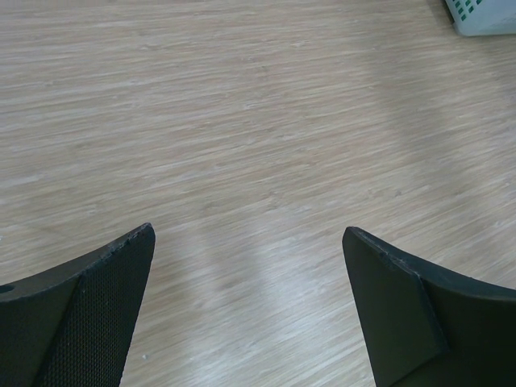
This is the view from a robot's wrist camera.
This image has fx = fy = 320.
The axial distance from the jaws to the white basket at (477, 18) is 0.344 metres.
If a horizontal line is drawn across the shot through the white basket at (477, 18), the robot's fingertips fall below it.
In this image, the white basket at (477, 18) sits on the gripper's right.
